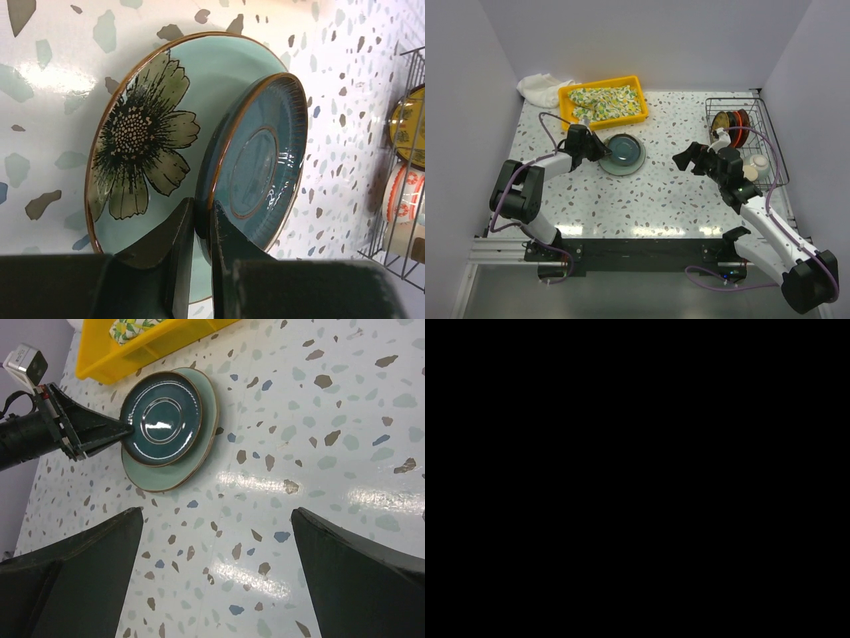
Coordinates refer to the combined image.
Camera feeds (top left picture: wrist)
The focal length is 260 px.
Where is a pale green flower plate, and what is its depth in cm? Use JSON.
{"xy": [136, 133], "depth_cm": 15.1}
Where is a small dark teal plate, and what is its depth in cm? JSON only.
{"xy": [256, 162], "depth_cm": 19.6}
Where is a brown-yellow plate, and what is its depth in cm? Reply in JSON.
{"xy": [408, 133], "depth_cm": 43.7}
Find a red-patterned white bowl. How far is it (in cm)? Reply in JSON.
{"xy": [406, 196], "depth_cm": 42.2}
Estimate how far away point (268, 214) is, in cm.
22.2
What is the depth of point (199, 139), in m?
0.19
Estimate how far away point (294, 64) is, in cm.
25.4
